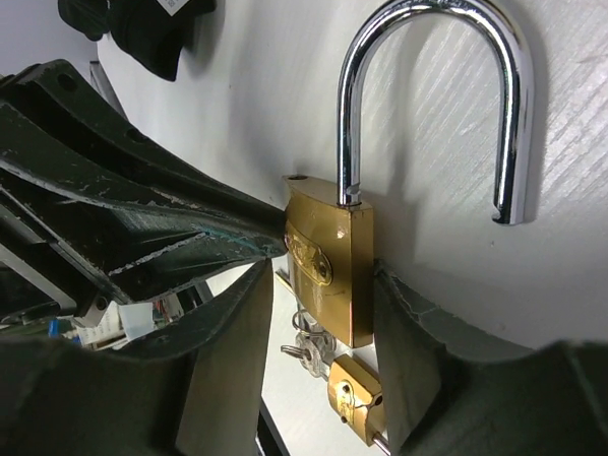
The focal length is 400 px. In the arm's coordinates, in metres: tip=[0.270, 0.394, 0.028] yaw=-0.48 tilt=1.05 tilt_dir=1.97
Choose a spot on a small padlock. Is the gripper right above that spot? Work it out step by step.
Small padlock: at (353, 395)
Going straight down, the gripper lands at: (320, 266)
Error right in the image ≈ 0.011 m
Error up in the image ≈ -0.056 m
Image right, in the arm's axes = (cos(yaw), sin(yaw)) = (cos(-0.48), sin(-0.48)) = (0.887, -0.462)
Image up, in the arm's axes = (-sin(yaw), cos(yaw)) = (0.462, 0.887)
Move = error right · image right + error up · image up = 0.011 · (0.887, -0.462) + (-0.056) · (0.462, 0.887) = (-0.016, -0.055) m
Goal = tip + move = (0.270, 0.394) + (-0.016, -0.055) = (0.254, 0.339) m
Distance to move = √((-0.016)² + (-0.055)²) = 0.057 m
Lined up (within 0.02 m)? 0.057 ≥ 0.02, so no
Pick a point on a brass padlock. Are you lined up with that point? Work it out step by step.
Brass padlock: at (327, 232)
Going straight down, the gripper lands at: (320, 266)
Error right in the image ≈ 0.009 m
Error up in the image ≈ 0.017 m
Image right, in the arm's axes = (cos(yaw), sin(yaw)) = (cos(-0.48), sin(-0.48)) = (0.887, -0.462)
Image up, in the arm's axes = (-sin(yaw), cos(yaw)) = (0.462, 0.887)
Move = error right · image right + error up · image up = 0.009 · (0.887, -0.462) + 0.017 · (0.462, 0.887) = (0.016, 0.011) m
Goal = tip + move = (0.270, 0.394) + (0.016, 0.011) = (0.286, 0.405) m
Distance to move = √(0.016² + 0.011²) = 0.019 m
Lined up (within 0.02 m)? 0.019 < 0.02, so yes
